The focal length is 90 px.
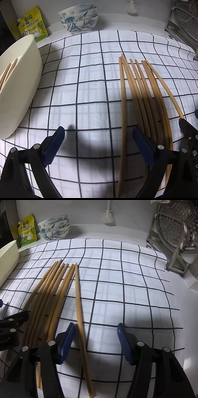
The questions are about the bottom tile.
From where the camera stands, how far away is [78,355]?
101 millimetres

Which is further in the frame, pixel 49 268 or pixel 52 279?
pixel 49 268

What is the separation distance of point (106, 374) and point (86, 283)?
14.8 cm

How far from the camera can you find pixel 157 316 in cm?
13.3

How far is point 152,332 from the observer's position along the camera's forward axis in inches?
4.66

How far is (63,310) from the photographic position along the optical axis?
0.446ft

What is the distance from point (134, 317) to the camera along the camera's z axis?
132 mm

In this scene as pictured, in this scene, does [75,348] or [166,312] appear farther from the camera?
[166,312]

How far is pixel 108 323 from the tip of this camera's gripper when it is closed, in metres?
0.019

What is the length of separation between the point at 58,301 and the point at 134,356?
0.428 feet

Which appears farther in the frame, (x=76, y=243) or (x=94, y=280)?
(x=76, y=243)

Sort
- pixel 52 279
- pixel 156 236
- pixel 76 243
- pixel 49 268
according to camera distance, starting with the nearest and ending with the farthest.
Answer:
pixel 52 279 → pixel 49 268 → pixel 76 243 → pixel 156 236

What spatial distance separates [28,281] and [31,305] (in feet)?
0.244

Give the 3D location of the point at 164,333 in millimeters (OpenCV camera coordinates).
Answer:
(105, 53, 116)

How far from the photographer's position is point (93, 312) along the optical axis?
137mm

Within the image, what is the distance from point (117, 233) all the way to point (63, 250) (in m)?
0.257

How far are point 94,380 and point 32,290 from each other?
7.58 inches

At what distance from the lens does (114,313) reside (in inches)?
5.35

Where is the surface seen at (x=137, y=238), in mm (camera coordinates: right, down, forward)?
(176, -274, 334)

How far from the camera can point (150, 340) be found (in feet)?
0.366

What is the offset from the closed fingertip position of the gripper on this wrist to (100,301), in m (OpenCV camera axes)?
(0.005, -0.039, 0.019)

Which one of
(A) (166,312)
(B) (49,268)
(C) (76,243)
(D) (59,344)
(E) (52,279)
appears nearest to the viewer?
(D) (59,344)

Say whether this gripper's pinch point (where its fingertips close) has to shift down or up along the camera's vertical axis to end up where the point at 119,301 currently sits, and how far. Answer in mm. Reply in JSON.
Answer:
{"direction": "up", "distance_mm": 39}

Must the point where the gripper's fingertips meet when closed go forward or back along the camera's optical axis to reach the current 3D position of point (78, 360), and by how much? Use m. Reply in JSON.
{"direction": "back", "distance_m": 0.029}

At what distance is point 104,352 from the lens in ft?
0.344

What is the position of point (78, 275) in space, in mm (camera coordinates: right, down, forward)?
(-40, -46, 177)

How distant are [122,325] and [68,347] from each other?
0.066 meters
